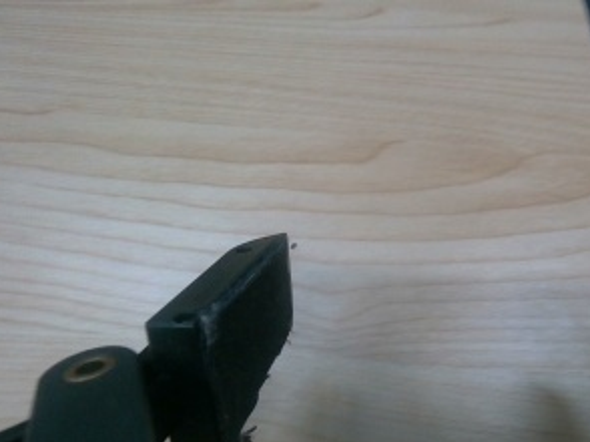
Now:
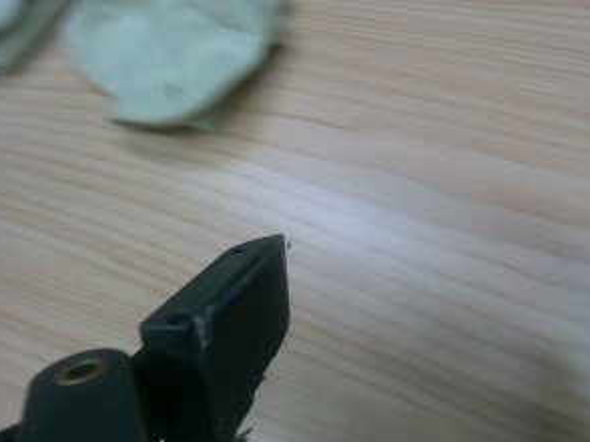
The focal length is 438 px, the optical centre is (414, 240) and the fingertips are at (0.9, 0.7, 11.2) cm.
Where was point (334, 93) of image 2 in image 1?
[25, 86]
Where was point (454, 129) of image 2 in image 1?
[143, 104]
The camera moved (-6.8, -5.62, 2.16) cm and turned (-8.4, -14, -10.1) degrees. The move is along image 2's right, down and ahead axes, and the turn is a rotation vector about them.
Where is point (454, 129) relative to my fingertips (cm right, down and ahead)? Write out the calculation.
In image 1: (143, 104)
Lens distortion: small
Corrected for the turn = (143, 104) rotated by (8.4, 14, 10.1) degrees = (293, 13)
Disparity in x = 293 − 454 = -161 px
Pixels from centre = 293 − 414 = -121 px
Depth = (focal length × move right − pixels from centre × move ahead) / disparity = (438 × (-6.8) − (-121) × 2.16) / (-161) = (-2978.4 − (-261.36)) / (-161) = -2717.04 / (-161) = 16.9 cm
Right of the camera = (x − centre x) × depth / focal length = (454 − 414) × 16.9 / 438 = 1.5 cm
Down from the camera = (y − centre y) × depth / focal length = (129 − 240) × 16.9 / 438 = -4.3 cm
From the fingertips = (right, down, depth) − fingertips = (1.5, -4.3, 16.9) − (0.9, 0.7, 11.2) = (0.6, -5.0, 5.7) cm
Between the fingers? no
